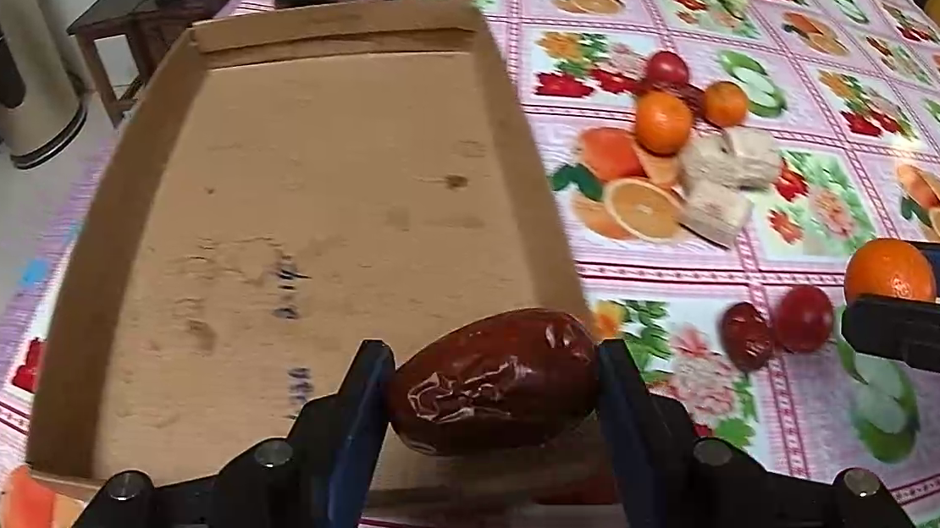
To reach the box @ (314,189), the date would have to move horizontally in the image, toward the left.
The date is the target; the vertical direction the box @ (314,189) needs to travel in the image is down.
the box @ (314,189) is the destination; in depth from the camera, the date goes farther
